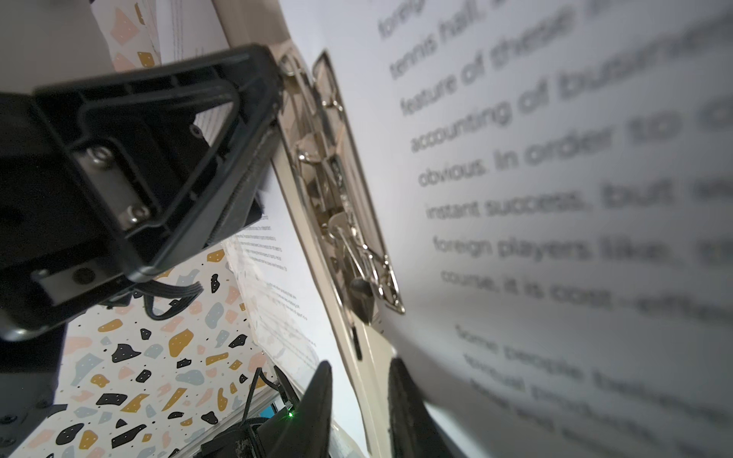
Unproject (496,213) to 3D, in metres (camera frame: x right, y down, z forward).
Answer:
(0.022, -0.002, 0.041)

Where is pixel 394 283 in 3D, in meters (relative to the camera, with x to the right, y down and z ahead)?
(0.009, 0.015, 0.073)

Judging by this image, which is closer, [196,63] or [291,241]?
[196,63]

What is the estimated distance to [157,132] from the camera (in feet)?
0.338

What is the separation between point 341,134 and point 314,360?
15.6 cm

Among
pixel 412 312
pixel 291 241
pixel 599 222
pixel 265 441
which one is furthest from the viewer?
pixel 265 441

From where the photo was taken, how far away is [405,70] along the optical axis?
45mm

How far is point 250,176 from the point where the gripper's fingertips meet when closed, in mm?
82

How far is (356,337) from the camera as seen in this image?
107mm

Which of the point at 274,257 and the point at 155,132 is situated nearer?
the point at 155,132

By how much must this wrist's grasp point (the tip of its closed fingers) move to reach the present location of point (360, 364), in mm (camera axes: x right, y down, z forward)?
(0, 7, 20)

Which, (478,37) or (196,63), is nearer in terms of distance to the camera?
(478,37)

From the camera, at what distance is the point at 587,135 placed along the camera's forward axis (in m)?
0.032

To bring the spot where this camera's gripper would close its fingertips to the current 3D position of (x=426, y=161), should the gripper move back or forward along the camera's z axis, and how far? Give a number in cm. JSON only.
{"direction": "back", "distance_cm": 4.6}

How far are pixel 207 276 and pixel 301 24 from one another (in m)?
0.631

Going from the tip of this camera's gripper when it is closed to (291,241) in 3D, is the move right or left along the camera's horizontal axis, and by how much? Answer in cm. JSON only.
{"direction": "left", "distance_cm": 3.5}

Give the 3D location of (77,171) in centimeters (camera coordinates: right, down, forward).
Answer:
(-9.8, -1.8, 8.8)

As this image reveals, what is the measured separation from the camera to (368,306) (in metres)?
0.091

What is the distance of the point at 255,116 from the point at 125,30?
0.548 m

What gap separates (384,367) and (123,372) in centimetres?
69.9

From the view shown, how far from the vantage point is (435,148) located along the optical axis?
0.150ft

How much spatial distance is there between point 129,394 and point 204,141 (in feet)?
2.297

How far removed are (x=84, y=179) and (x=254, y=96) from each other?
6.6 centimetres

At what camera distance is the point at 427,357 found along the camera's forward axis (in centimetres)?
7.1

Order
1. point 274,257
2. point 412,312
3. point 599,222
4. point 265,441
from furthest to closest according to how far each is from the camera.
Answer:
point 265,441, point 274,257, point 412,312, point 599,222

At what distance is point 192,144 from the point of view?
0.113m

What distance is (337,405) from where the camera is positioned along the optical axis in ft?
0.561
